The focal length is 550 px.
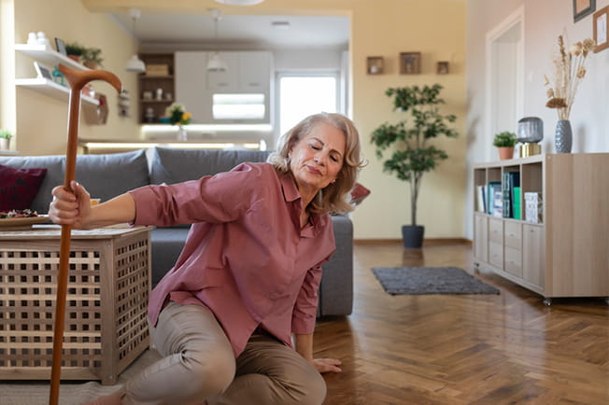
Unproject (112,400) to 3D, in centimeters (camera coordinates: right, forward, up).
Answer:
(-47, 135, -49)

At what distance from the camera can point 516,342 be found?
8.11 feet

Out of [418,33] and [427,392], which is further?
[418,33]

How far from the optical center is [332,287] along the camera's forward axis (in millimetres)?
2840

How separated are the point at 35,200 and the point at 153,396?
2301mm

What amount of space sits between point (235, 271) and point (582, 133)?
134 inches

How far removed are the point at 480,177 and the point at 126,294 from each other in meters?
3.55

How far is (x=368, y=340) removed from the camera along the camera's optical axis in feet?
8.28

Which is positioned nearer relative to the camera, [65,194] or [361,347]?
[65,194]

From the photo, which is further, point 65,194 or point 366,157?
point 366,157

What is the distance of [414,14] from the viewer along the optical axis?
675 cm

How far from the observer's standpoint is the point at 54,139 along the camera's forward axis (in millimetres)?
5543

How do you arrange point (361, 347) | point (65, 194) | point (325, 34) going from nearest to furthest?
1. point (65, 194)
2. point (361, 347)
3. point (325, 34)

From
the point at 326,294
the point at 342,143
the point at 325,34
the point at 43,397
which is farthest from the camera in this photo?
the point at 325,34

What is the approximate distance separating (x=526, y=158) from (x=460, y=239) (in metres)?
3.30

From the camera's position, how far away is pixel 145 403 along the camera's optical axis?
1.28 meters

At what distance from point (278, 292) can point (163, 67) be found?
7740 mm

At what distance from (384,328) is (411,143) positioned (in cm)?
423

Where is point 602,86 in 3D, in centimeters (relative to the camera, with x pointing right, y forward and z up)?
(198, 365, 77)

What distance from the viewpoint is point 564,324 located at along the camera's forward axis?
2816 mm

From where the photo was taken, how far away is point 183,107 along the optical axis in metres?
7.64

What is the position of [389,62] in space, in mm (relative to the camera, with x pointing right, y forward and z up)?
(1048, 6742, 1713)

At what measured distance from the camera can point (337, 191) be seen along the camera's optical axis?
1.60 m
